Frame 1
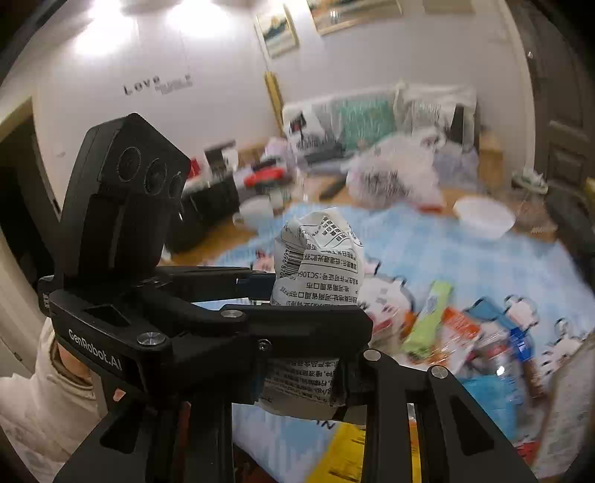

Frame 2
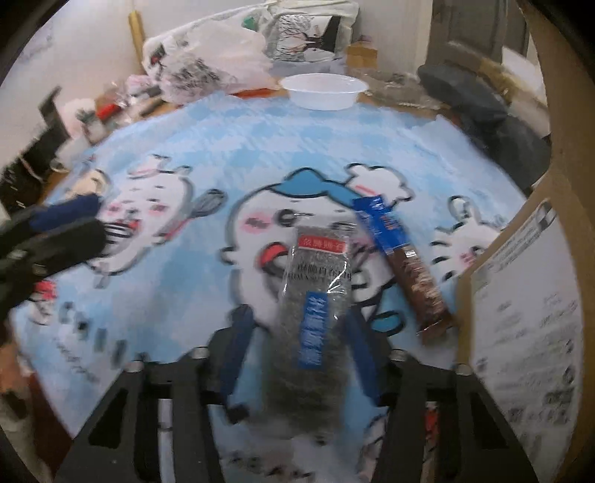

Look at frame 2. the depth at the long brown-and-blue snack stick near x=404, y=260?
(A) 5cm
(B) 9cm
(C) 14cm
C
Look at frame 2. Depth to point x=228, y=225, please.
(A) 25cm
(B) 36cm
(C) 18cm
C
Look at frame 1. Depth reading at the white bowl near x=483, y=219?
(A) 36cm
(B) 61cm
A
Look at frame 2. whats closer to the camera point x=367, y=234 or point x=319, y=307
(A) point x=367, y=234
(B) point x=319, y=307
B
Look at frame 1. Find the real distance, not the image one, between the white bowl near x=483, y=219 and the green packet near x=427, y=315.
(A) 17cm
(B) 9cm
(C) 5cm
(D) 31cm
D
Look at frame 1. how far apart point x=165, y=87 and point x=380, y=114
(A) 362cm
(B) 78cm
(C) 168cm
C
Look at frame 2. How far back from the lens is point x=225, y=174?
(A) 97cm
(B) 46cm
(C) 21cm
C
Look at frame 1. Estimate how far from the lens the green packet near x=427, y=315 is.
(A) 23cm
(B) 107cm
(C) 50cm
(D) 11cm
A
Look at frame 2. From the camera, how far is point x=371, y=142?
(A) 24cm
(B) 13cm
A
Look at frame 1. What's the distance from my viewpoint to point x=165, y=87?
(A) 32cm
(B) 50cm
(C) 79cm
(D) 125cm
D
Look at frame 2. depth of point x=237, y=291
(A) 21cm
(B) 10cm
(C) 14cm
C
